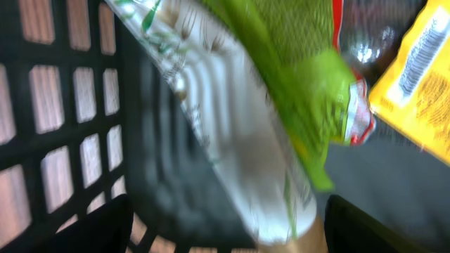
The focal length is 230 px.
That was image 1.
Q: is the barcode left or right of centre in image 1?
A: right
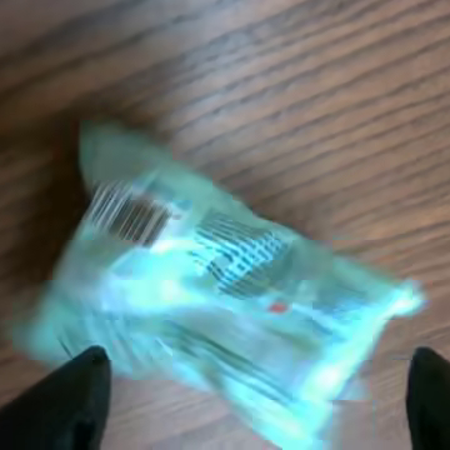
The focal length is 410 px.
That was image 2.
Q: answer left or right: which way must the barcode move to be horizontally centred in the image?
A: right
